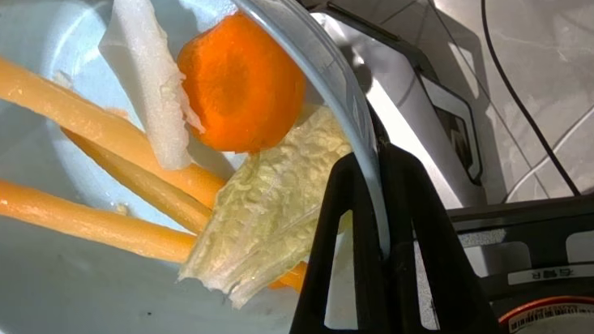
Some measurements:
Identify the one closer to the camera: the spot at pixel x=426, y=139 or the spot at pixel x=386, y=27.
The spot at pixel x=426, y=139, by the look of it.

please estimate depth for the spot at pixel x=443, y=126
Estimated at 85.4 centimeters.

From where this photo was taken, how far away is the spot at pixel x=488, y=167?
Roughly 109.9 centimeters from the viewpoint.

